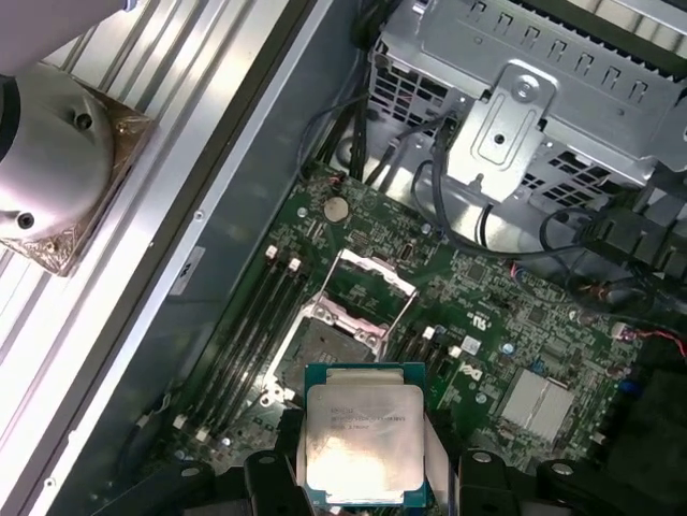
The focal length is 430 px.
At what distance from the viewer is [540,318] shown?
337 millimetres

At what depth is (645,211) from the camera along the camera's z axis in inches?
10.45

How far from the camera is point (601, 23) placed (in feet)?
0.878

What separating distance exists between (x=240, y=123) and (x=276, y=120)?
0.146 ft

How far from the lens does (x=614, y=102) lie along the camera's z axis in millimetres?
265

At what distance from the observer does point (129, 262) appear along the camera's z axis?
1.219 ft

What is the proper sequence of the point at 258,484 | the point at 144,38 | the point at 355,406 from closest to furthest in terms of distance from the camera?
the point at 258,484 < the point at 355,406 < the point at 144,38

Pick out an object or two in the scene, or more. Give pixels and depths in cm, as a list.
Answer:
- green motherboard (506, 324): 33.7 cm
- cpu cover (371, 283): 34.2 cm

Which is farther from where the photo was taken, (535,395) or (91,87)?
(91,87)

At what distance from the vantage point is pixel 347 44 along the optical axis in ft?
0.984

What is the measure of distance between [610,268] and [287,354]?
260mm

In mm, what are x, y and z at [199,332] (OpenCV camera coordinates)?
(-106, 52, 318)

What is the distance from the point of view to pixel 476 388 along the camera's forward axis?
0.334 meters

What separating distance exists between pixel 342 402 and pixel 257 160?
14.7 centimetres

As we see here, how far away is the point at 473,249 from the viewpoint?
333 mm

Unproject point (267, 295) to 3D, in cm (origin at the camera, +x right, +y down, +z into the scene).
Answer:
(-5.8, 2.6, 34.1)

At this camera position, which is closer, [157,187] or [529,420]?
[529,420]

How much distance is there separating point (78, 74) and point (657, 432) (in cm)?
53.9
